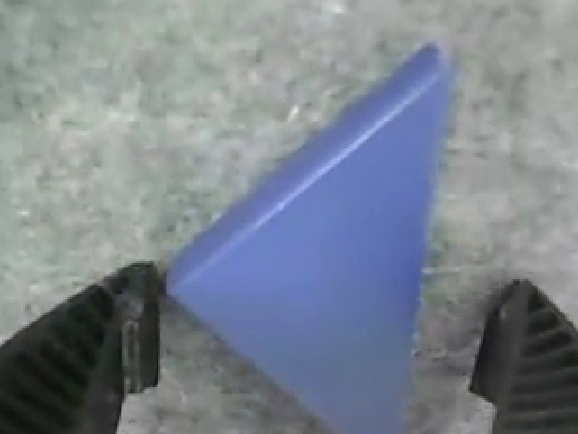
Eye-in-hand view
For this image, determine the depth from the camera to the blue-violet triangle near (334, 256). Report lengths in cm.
12.3
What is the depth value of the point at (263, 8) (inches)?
4.2
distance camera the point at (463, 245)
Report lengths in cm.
12.9
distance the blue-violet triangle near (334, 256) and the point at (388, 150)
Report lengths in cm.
1.8
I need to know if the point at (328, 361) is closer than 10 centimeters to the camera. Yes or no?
No.
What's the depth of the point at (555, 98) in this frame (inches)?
4.7
